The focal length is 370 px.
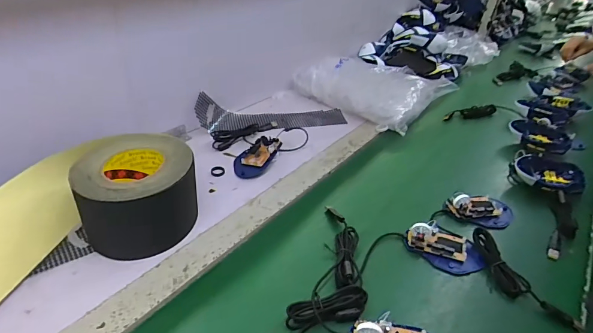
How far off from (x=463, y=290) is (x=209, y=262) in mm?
339

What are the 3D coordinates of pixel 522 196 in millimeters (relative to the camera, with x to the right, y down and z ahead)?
(406, 54, 659)

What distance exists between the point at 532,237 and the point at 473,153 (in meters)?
0.281

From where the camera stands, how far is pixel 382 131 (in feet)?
2.709

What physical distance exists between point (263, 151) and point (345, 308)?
13.49 inches

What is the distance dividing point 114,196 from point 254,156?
0.279 meters

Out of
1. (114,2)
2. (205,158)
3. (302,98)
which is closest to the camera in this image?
(114,2)

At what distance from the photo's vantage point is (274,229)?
0.546m

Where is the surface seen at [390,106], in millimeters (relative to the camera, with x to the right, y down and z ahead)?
(212, -135, 827)

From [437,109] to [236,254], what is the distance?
68.3 cm

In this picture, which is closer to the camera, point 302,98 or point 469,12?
point 302,98

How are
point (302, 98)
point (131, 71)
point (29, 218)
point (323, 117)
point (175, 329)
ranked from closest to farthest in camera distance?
point (175, 329), point (29, 218), point (131, 71), point (323, 117), point (302, 98)

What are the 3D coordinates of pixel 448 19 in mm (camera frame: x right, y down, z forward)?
(607, -585, 1459)

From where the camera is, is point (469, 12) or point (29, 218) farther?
point (469, 12)

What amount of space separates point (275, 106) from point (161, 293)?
2.000 feet

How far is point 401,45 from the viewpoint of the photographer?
1.285 m

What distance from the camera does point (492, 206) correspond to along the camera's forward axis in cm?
60.9

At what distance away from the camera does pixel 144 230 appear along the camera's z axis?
1.649 ft

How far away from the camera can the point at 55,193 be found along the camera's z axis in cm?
50.0

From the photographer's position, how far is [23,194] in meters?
0.466

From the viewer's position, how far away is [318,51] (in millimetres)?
1060

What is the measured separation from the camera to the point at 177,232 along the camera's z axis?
0.518m
